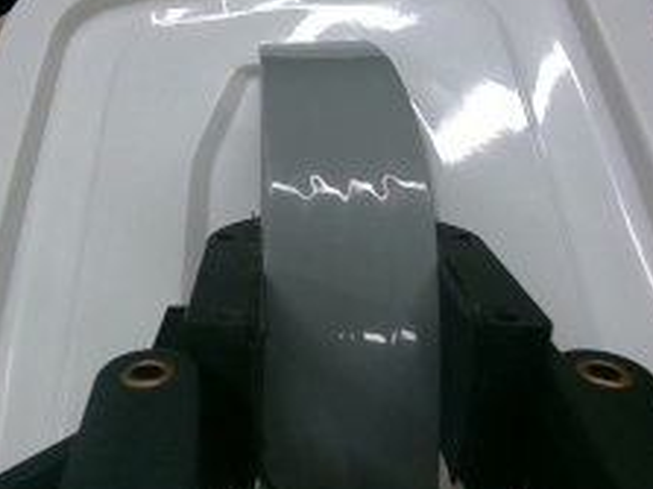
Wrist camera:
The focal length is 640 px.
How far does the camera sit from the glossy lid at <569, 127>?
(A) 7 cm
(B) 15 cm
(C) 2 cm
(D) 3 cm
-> B
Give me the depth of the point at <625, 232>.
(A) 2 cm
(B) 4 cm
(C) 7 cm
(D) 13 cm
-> D
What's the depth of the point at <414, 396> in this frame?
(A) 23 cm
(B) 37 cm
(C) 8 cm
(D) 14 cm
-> C
